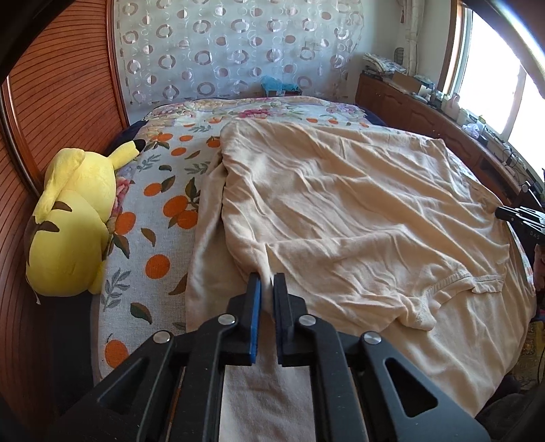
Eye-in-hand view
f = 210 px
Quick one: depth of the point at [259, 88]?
63.5 inches.

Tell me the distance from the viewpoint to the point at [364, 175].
7.9 inches.

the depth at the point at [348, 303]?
4.7 inches.

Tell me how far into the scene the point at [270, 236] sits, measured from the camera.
5.8 inches.

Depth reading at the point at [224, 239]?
5.7 inches.

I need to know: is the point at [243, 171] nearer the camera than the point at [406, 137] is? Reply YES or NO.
YES.

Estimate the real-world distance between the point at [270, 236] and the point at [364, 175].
5.1 inches.

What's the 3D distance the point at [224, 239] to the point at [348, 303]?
3.7 inches.

